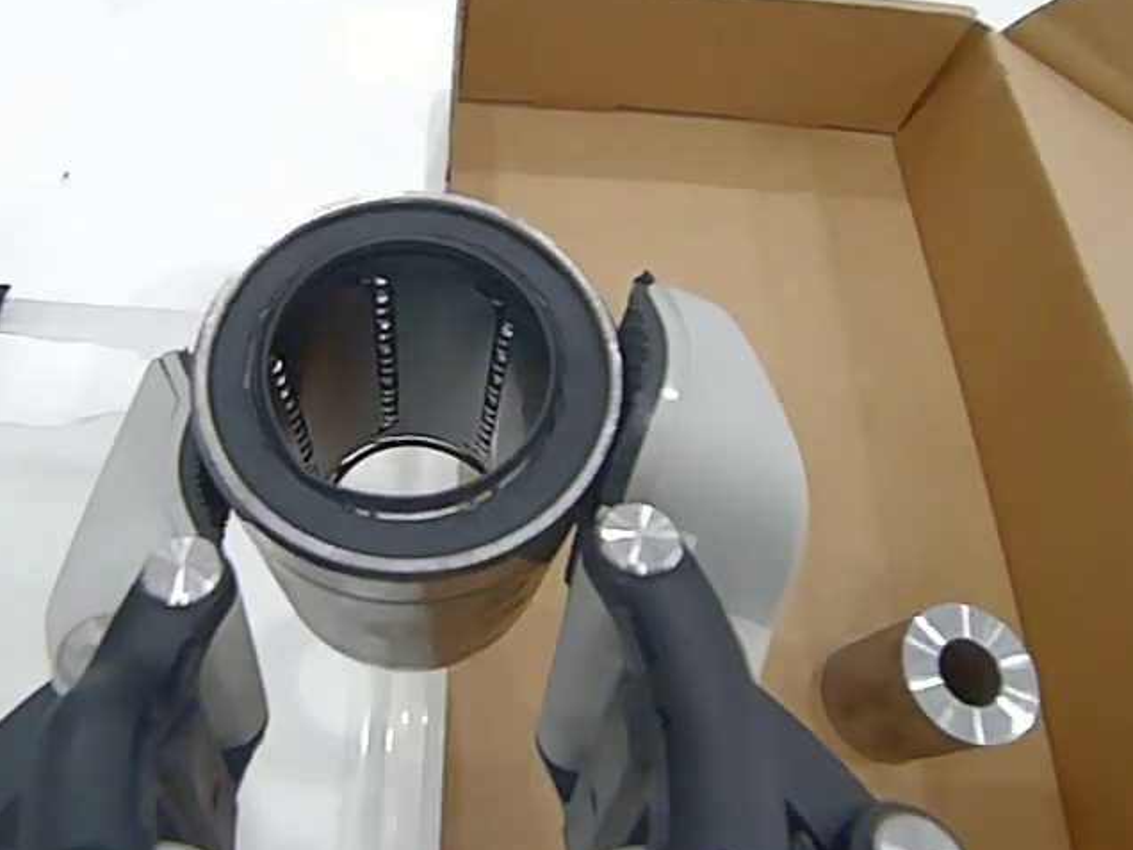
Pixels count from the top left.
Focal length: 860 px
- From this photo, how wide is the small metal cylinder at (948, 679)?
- Approximately 3.7 cm.
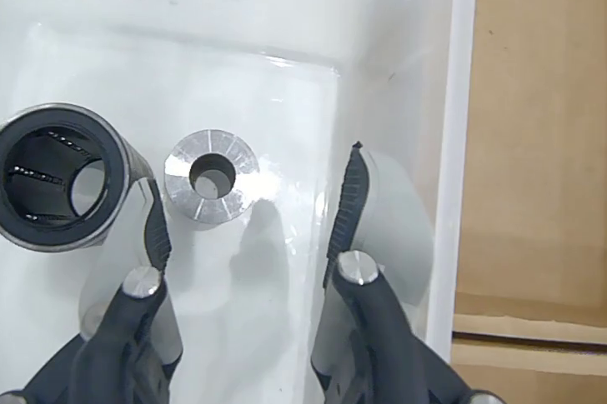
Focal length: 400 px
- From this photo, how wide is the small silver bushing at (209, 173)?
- Approximately 3.8 cm.
